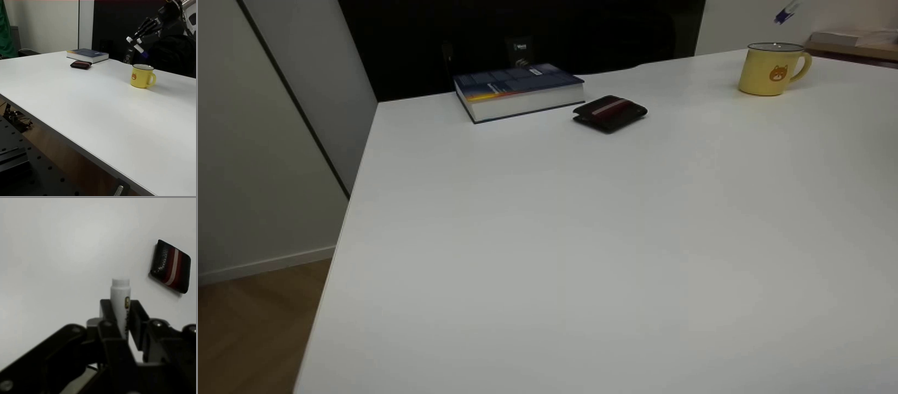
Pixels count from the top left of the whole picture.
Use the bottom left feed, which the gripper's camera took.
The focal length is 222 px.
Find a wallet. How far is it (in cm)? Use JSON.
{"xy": [170, 267], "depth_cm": 47.0}
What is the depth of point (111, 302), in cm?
16.0
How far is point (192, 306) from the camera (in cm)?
48.8
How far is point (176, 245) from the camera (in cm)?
55.0
